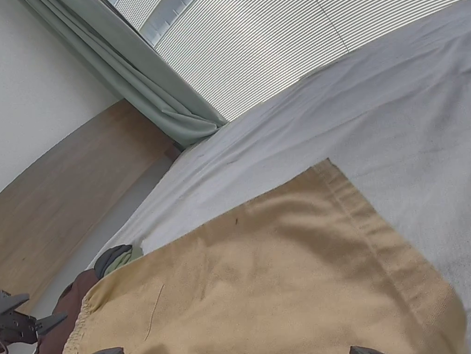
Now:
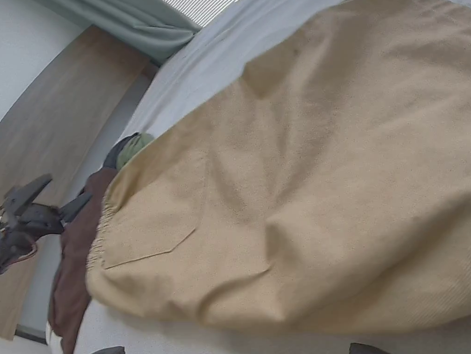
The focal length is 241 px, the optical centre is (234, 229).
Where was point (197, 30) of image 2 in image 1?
[222, 125]
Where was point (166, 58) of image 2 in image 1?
[187, 146]
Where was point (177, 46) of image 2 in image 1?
[200, 137]
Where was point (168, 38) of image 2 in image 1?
[192, 128]
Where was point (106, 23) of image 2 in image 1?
[136, 101]
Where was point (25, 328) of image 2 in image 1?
out of view
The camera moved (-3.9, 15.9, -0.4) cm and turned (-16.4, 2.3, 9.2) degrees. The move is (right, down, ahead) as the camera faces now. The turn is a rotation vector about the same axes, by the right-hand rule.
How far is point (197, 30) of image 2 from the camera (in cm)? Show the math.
Same point in image 1: (222, 125)
Lens distortion: too large to triangulate
Estimated depth ≈ 98.7 cm
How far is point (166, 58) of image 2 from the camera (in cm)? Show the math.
Same point in image 1: (187, 146)
Lens distortion: too large to triangulate
Estimated depth ≈ 109.7 cm
